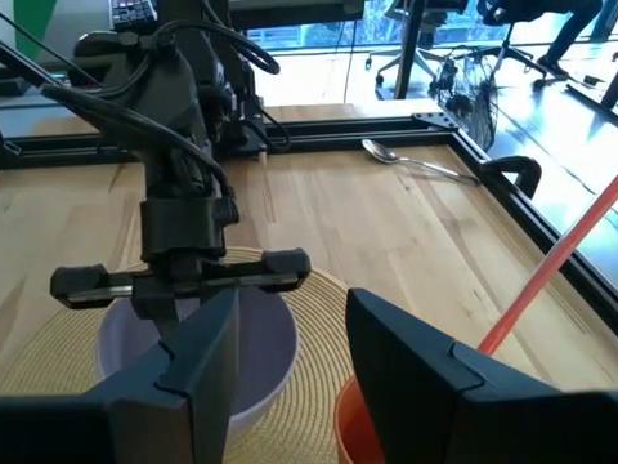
Give the horizontal offset in the image from the fingertips to the red straw at pixel (569, 240).
Roughly 140mm to the right for the red straw at pixel (569, 240).
sideways move needed to align with the bowl at pixel (129, 335)?
Roughly 115mm to the left for the bowl at pixel (129, 335).
What's the remaining forward stroke to the bowl at pixel (129, 335)?
189mm.
Along the approach axis only, how far from the fingertips to the red straw at pixel (569, 240)?
It's 92mm.
From the gripper's perspective, how far above or below its aim is the bowl at pixel (129, 335)?
Nudge it 140mm down.
